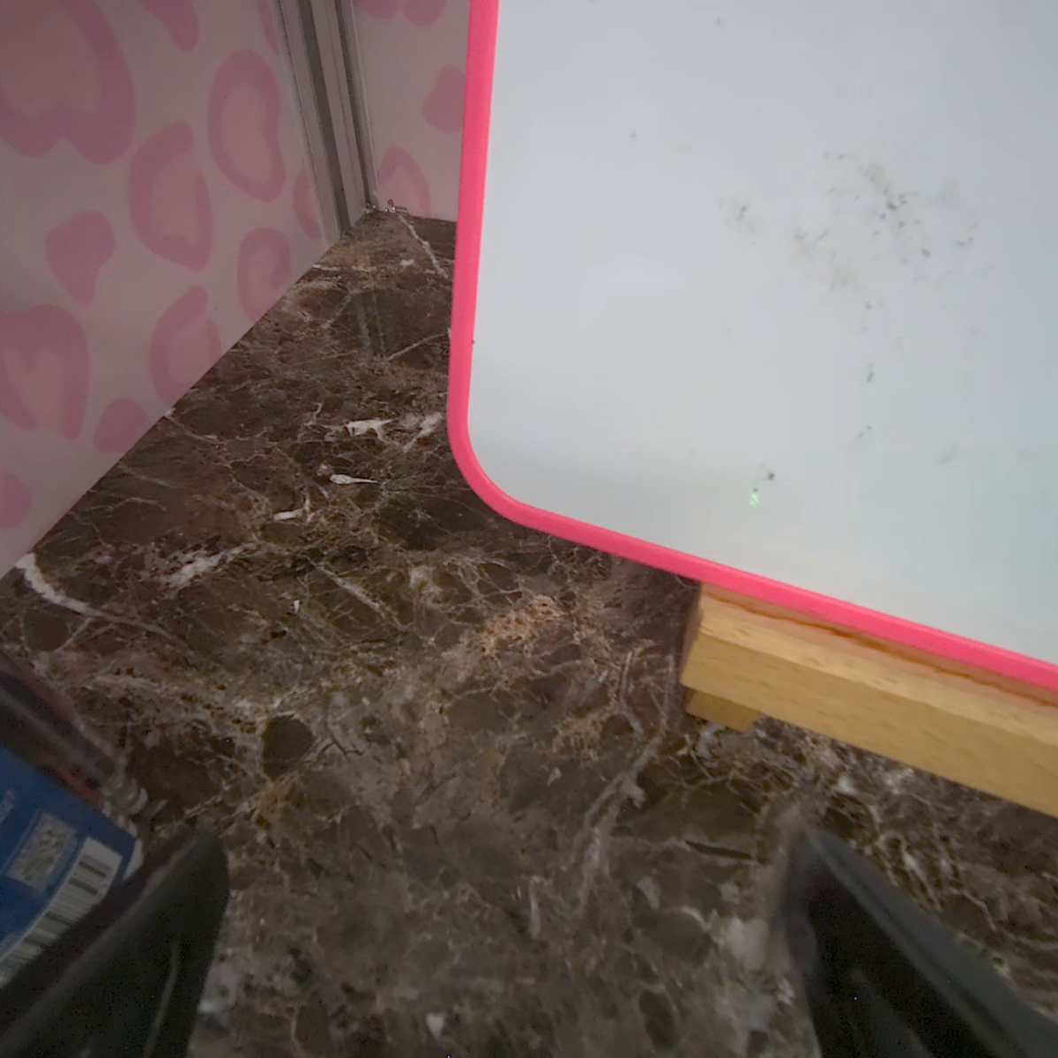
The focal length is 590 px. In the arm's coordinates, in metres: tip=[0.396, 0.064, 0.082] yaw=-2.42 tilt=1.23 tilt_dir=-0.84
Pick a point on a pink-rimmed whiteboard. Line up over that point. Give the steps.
Pink-rimmed whiteboard: at (913, 306)
Where the gripper would land: (508, 955)
Gap right in the picture ≈ 0.077 m
Gap up in the picture ≈ 0.075 m
Picture right, in the arm's axes = (cos(yaw), sin(yaw)) = (cos(-2.42), sin(-2.42)) = (-0.751, -0.661)
Picture up, in the arm's axes = (-sin(yaw), cos(yaw)) = (0.661, -0.751)
Move = gap right * picture right + gap up * picture up = 0.077 * (-0.751, -0.661) + 0.075 * (0.661, -0.751) = (-0.008, -0.107) m
Target = tip + move = (0.396, 0.064) + (-0.008, -0.107) = (0.388, -0.043) m
Length of the move = sqrt((-0.008)^2 + (-0.107)^2) = 0.107 m
Lined up before moving (within 0.02 m)? 0.107 >= 0.02, so no
